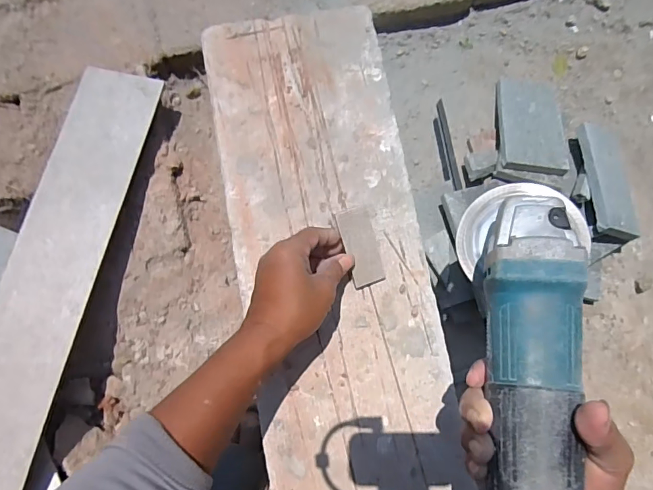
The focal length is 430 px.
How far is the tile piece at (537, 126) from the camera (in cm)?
56.2
